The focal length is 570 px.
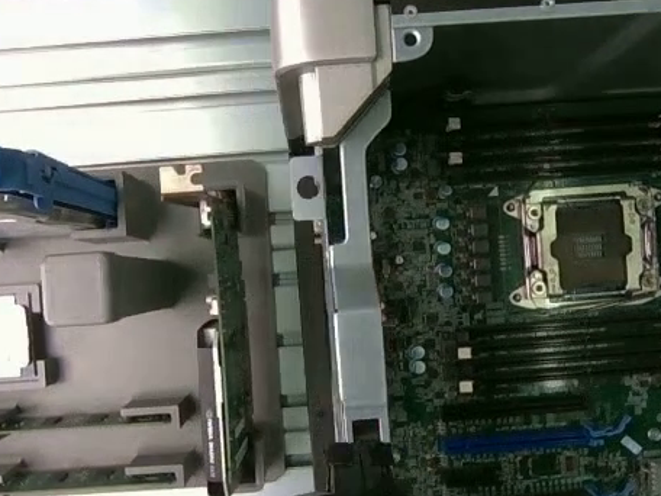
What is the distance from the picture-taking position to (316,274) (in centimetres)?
35.4

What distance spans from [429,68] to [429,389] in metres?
0.188

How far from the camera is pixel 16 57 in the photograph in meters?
0.372

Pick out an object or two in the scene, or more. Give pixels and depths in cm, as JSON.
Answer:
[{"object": "empty CPU socket", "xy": [586, 247], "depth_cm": 35.4}]

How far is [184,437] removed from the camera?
0.355 m

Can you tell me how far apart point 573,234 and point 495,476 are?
0.519ft

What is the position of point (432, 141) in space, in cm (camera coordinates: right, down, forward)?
(6.2, -6.5, 35.4)

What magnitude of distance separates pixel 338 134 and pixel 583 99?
21.5cm

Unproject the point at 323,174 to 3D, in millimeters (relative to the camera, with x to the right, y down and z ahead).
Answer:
(-3, -28, 220)

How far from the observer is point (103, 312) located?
0.224 metres

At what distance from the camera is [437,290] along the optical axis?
0.352 m

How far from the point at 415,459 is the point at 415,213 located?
0.499 feet

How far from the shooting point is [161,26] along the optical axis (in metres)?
0.375

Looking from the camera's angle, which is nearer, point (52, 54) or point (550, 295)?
point (550, 295)

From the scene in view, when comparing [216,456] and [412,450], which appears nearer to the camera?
[216,456]

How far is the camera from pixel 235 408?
30.1 cm

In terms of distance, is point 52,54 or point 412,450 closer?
point 412,450

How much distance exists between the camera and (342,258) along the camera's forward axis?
0.218m
